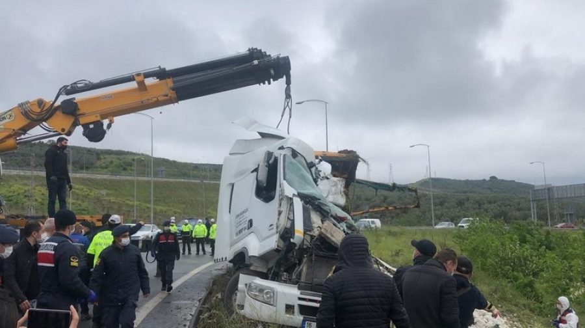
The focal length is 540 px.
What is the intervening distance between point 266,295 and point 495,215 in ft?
151

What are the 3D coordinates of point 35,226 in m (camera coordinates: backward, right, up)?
(-5.80, -2.78, -0.67)

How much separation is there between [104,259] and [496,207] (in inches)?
2370

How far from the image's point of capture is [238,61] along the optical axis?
1077cm

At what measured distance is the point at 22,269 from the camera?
18.0ft

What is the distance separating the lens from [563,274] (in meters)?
12.7

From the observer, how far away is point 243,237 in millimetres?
8352

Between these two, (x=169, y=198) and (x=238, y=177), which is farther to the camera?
(x=169, y=198)

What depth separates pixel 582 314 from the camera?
11852 mm

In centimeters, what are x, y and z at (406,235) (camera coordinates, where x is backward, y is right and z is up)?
(-2453, 522, -326)

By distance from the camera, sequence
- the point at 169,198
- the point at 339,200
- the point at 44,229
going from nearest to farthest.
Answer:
the point at 44,229
the point at 339,200
the point at 169,198

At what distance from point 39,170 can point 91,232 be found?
188 ft

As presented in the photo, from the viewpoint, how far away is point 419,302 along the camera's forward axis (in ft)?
15.2

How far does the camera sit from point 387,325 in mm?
4023

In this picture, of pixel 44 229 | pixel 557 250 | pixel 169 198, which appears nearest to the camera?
pixel 44 229

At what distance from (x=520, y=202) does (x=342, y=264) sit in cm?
7009

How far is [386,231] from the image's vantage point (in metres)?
26.1

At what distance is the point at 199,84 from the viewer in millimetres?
10953

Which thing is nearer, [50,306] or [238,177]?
[50,306]

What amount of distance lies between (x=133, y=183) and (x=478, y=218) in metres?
55.9

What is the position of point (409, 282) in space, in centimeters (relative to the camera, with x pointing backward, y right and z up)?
(-477, 104, -105)

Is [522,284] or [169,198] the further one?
[169,198]

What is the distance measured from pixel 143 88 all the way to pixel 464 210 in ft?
190
